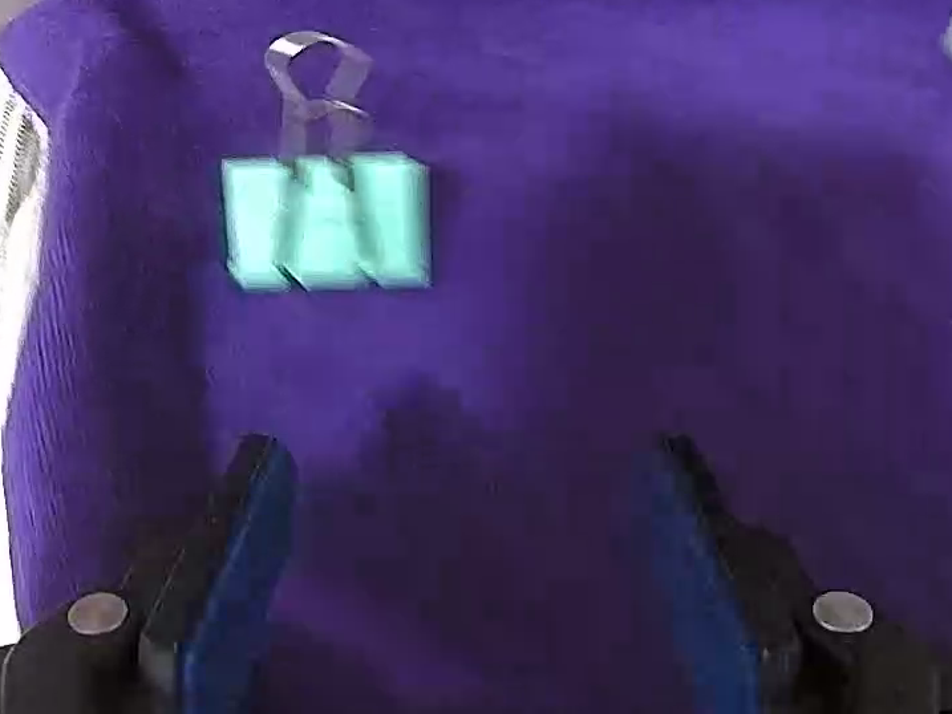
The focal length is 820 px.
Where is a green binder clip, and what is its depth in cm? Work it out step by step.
Position in the image: (316, 220)
Edges: (223, 162), (411, 157)
Size in the image = sqrt((411 - 223)^2 + (162 - 157)^2) = 188 px
Physical size ≈ 4.2 cm
Distance = focal length * physical size / size in the image = 820 * 4.2 / 188 = 18.3 cm
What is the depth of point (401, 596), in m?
0.147
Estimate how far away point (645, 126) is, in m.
0.212
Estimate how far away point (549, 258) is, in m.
0.189
